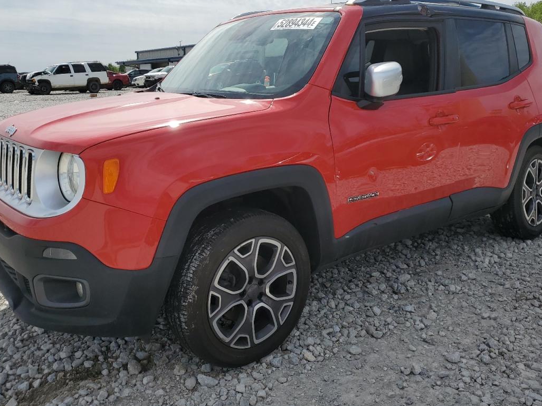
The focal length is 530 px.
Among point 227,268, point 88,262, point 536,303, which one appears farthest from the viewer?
point 536,303

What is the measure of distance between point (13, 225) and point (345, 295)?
212cm

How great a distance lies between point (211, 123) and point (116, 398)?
1.42 meters

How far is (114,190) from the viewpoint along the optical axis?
88.7 inches

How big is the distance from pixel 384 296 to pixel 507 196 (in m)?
1.37

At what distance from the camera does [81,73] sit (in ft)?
95.2

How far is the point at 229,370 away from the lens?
9.24ft

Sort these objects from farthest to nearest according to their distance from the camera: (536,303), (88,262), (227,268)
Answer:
1. (536,303)
2. (227,268)
3. (88,262)

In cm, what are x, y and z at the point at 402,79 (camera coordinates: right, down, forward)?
(81, -77, 324)

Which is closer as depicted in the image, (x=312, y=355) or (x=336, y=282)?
(x=312, y=355)

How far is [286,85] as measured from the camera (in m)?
2.92

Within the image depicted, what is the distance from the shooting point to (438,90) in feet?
11.4

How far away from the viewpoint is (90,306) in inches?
93.2

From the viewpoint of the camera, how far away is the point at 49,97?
25073 mm

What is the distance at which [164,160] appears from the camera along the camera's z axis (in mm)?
2320

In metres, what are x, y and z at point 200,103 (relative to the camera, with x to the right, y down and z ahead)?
(-0.39, -0.56, 2.93)

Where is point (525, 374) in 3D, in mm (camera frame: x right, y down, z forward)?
(1302, 879, 2729)

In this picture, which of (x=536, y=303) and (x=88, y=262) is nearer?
(x=88, y=262)

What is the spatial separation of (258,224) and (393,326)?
46.7 inches

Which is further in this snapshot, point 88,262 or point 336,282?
point 336,282

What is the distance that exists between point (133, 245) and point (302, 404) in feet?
3.64

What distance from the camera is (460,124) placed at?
3533 millimetres

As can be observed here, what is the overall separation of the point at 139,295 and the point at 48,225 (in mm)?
494
